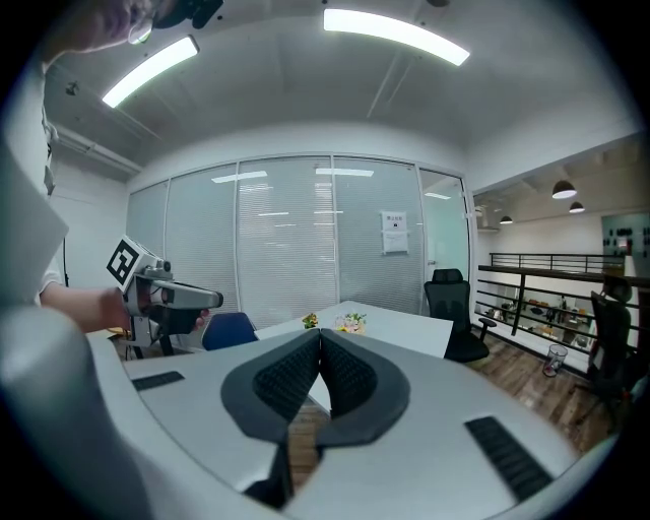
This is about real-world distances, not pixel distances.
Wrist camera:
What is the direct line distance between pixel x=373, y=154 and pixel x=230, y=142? From pixel x=373, y=154 to pixel x=230, y=142 it is 1.81 meters.
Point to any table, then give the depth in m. x=406, y=328, 0.91 meters
